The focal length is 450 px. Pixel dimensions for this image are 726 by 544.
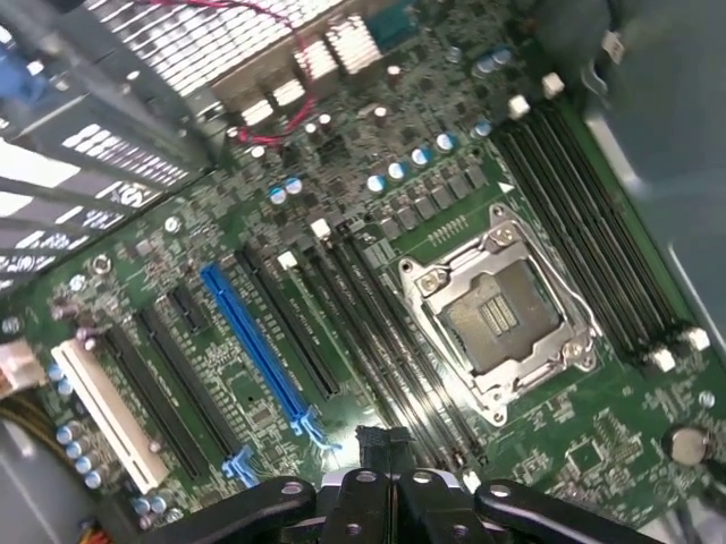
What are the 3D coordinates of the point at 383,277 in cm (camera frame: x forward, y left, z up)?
(23.5, -1.1, 0.0)

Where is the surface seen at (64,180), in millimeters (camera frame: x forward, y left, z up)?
(162, 109, 35)

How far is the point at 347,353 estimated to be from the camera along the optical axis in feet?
0.778

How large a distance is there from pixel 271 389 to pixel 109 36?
0.164 m

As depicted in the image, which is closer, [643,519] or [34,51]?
[34,51]

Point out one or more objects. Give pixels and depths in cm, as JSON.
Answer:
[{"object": "motherboard", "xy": [545, 431], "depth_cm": 24.2}, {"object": "empty CPU socket", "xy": [498, 312], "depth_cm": 23.7}]

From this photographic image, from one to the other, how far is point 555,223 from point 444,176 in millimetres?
64

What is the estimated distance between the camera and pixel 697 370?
0.797 ft

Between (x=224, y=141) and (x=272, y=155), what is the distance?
27 millimetres

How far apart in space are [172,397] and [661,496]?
0.274 m

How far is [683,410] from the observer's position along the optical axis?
24.4 cm

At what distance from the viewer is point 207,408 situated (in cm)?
23.5

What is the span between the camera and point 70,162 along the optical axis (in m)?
0.150

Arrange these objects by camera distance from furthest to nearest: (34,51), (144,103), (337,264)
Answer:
(337,264) → (144,103) → (34,51)

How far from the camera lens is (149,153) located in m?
0.178

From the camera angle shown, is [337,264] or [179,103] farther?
[337,264]

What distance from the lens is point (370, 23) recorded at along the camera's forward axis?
0.220 metres

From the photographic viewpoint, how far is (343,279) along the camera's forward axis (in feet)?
0.765
